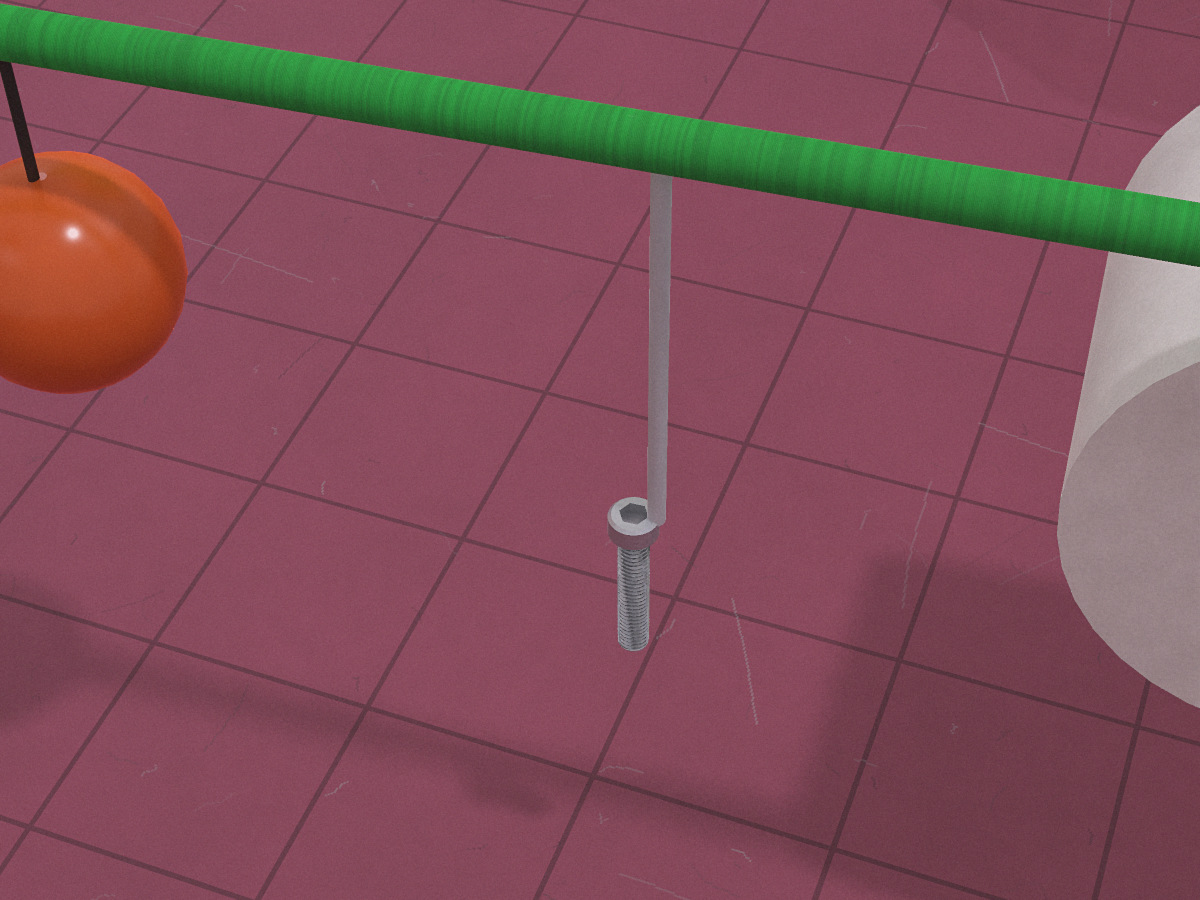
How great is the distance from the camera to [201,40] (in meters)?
0.327

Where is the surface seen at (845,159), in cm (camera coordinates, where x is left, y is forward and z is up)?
(-3.6, 30.5, 4.2)

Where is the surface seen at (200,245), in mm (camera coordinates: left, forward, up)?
(111, 588, 57)

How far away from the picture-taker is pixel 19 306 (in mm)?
354

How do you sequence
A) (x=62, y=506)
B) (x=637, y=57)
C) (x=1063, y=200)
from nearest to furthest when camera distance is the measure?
(x=1063, y=200) → (x=62, y=506) → (x=637, y=57)

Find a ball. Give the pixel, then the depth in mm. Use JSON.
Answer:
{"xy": [84, 273], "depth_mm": 354}

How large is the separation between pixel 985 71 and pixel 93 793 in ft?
1.145

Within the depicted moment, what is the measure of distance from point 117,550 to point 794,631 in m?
0.164

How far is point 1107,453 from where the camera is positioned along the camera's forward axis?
0.330 m

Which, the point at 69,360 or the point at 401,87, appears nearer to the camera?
the point at 401,87

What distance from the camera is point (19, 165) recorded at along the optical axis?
14.25 inches

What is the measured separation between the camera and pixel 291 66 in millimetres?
322

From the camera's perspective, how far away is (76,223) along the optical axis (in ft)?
1.163

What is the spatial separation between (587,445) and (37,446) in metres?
0.139

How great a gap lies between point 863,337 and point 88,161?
0.825ft

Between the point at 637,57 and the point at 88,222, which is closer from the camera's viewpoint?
the point at 88,222

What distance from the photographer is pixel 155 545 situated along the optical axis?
0.509 m

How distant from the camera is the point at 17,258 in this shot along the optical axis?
0.352m
